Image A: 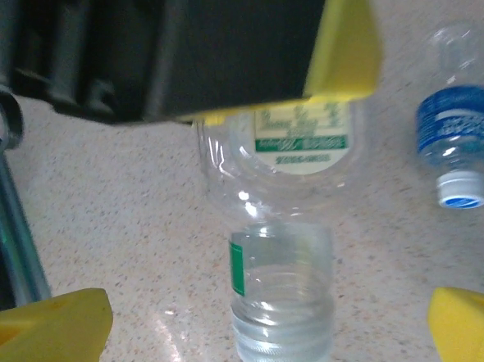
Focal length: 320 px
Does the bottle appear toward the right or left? right
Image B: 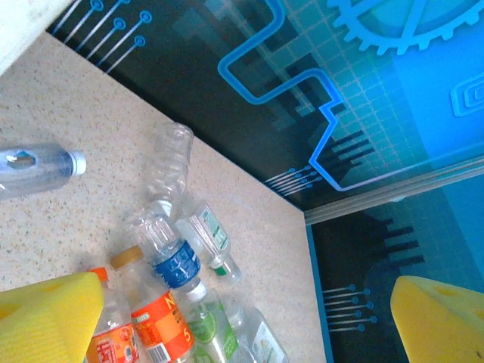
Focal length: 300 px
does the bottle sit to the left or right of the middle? left
